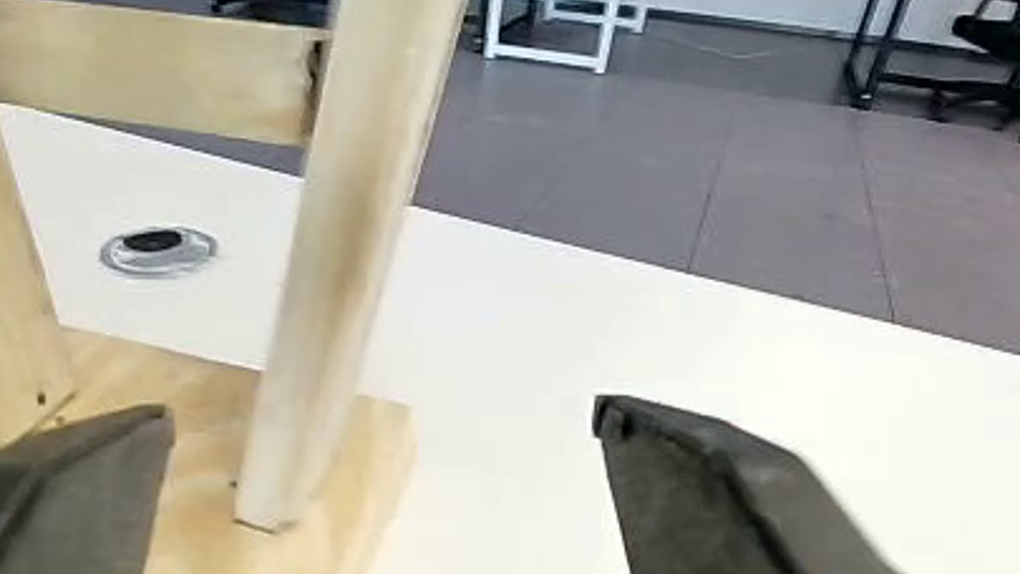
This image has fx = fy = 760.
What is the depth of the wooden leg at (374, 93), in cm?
15.9
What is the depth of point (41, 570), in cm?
6.9
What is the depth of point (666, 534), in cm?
8.2
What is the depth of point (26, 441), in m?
0.08
